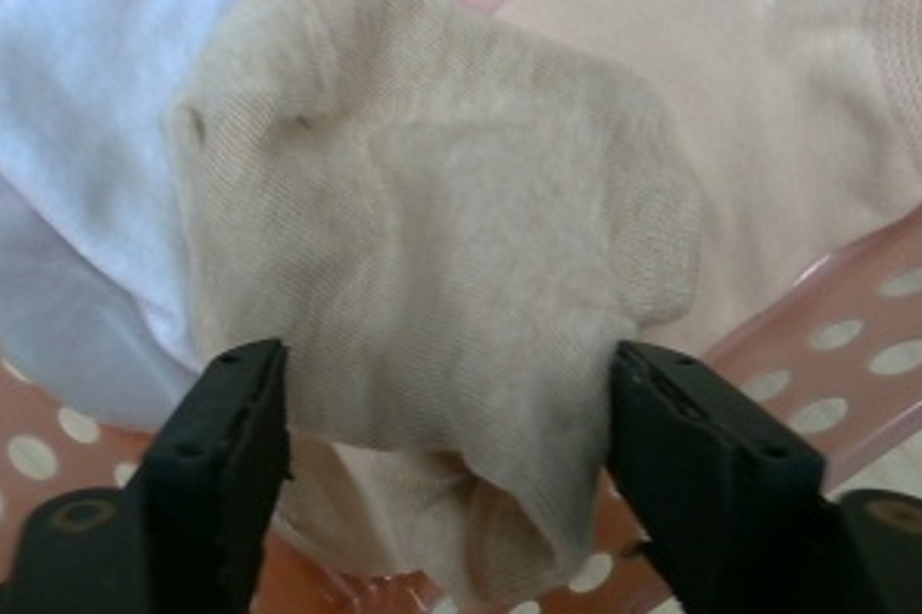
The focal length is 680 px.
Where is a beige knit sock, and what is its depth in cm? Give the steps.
Pixel: (443, 216)
Opposite edges: (181, 199), (604, 367)
Span in the image = sqrt((604 - 181)^2 + (367 - 199)^2) = 455 px
Actual span: about 7.0 cm
Depth = focal length * actual span / span in the image = 680 * 7.0 / 455 = 10.5 cm
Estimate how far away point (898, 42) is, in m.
0.12
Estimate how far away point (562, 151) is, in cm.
9.9
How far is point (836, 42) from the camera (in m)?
0.12
